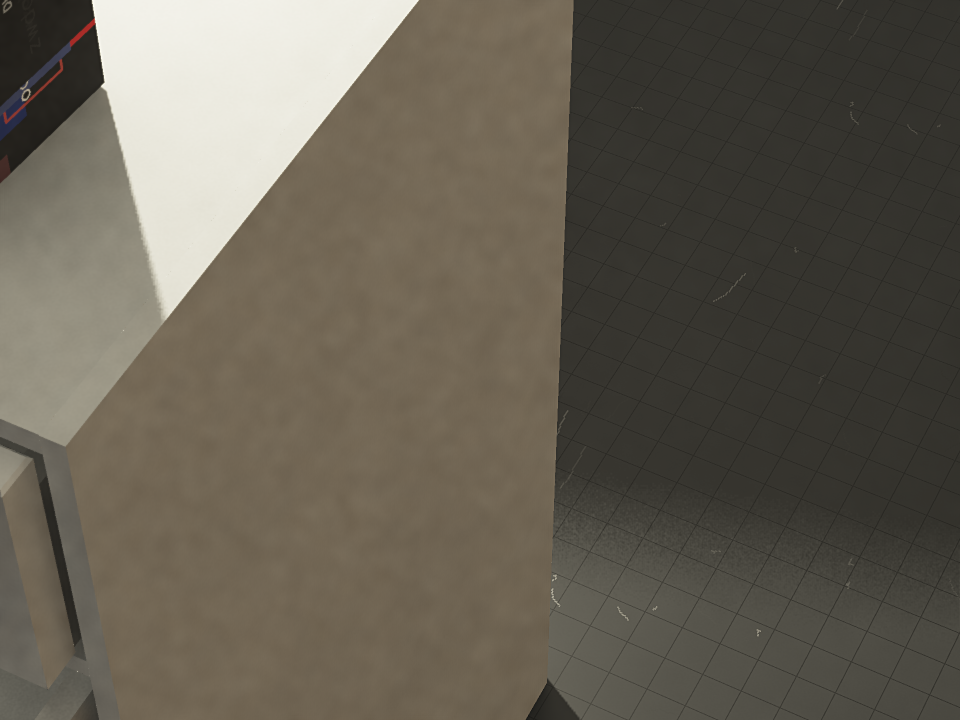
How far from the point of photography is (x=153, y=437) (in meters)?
0.562

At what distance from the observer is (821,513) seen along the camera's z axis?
41.82 inches

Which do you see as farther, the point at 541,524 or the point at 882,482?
the point at 882,482

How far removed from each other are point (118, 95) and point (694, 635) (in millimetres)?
495

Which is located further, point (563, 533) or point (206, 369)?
point (563, 533)

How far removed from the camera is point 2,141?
567 mm

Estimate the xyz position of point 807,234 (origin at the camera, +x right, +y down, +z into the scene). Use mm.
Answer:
(157, -60, 1172)

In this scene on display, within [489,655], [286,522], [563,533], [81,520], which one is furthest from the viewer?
[563,533]

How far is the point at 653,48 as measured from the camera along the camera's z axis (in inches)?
49.58

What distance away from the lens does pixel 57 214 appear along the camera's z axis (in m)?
0.568

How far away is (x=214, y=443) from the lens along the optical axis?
0.596 m

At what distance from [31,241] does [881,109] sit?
740 millimetres

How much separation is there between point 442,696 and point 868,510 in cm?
27.4

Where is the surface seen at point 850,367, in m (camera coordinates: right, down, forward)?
(0.169, 0.003, 1.117)

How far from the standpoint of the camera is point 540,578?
3.068ft

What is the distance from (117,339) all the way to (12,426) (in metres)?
0.031

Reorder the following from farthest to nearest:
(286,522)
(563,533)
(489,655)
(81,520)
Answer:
(563,533) → (489,655) → (286,522) → (81,520)

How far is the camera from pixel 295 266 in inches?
23.78

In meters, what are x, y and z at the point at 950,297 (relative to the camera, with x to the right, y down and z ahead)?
(0.220, -0.029, 1.146)

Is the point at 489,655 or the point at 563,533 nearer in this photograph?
the point at 489,655

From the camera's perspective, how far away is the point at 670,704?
99.8cm

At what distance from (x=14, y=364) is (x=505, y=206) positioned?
23.4 cm

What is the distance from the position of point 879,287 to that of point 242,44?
0.598m
